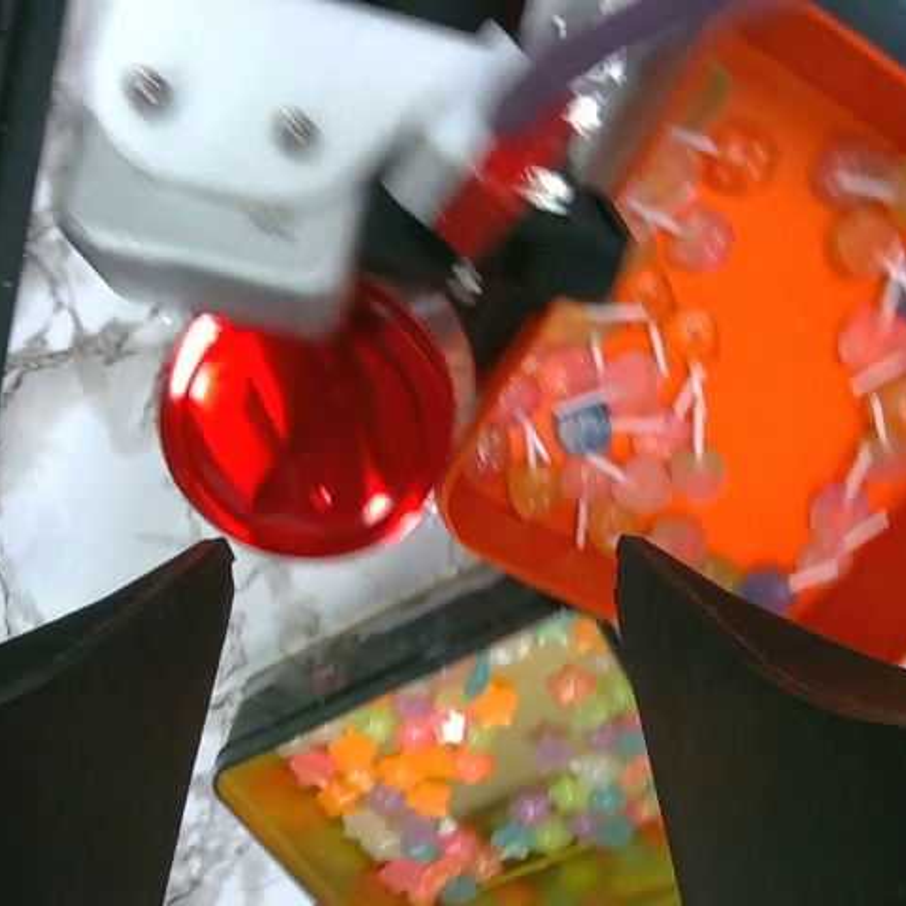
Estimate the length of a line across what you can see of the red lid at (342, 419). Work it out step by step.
Physical size: about 6.0 cm
Endpoints: (166, 457), (451, 397)
Size in pixels = sqrt((451 - 166)^2 + (457 - 397)^2) = 291 px
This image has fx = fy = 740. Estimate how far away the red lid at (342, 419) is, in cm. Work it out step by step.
Depth = focal length * physical size / size in pixels = 740 * 6.0 / 291 = 15.3 cm
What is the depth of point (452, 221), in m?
0.097
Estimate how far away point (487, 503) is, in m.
0.290
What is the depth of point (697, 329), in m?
0.273
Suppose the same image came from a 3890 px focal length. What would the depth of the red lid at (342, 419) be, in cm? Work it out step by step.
Depth = focal length * physical size / size in pixels = 3890 * 6.0 / 291 = 80.2 cm
